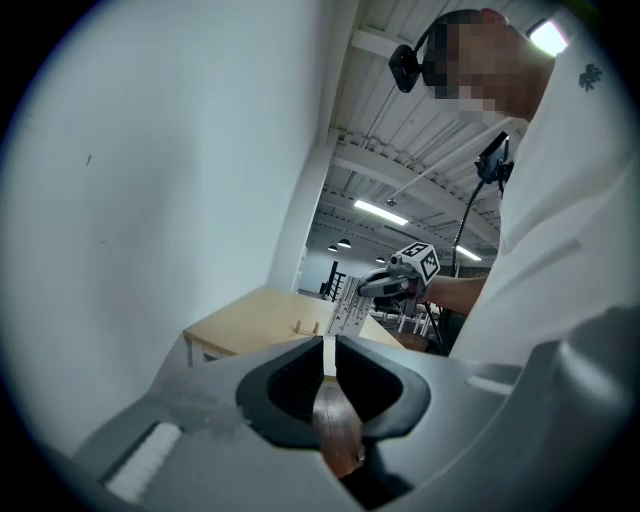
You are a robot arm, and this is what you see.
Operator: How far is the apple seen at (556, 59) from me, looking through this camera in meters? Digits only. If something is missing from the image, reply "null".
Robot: null
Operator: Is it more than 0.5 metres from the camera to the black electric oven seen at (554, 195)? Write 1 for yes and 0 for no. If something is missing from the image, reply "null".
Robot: null
